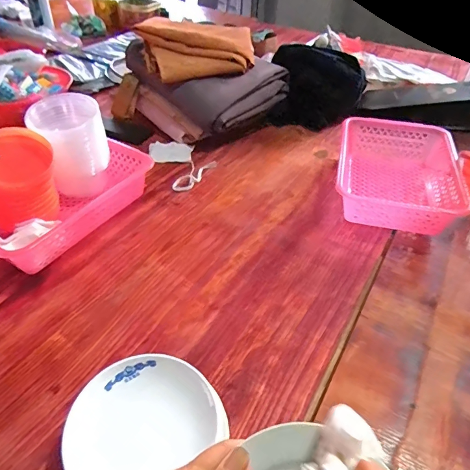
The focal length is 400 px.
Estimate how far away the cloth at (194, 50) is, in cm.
89.1
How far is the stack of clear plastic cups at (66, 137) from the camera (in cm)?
70.9
